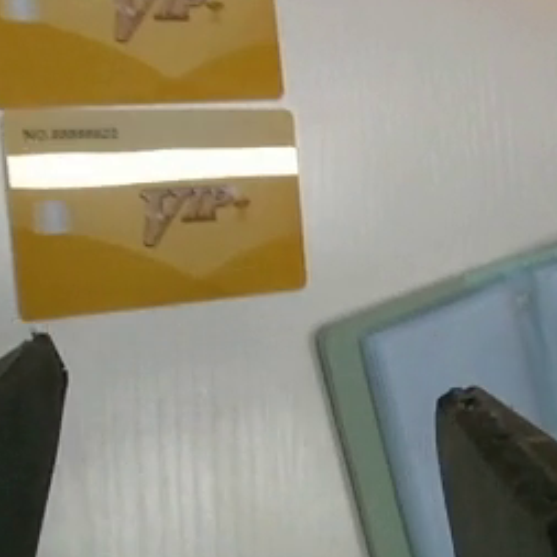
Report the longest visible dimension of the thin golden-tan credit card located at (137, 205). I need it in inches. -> At full length, the thin golden-tan credit card located at (137, 205) measures close to 3.3 in.
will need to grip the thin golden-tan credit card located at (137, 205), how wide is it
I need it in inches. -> The real width of the thin golden-tan credit card located at (137, 205) is roughly 2.1 in.
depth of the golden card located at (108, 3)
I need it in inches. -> As far as I can tell, the golden card located at (108, 3) is 9.0 in from the camera.
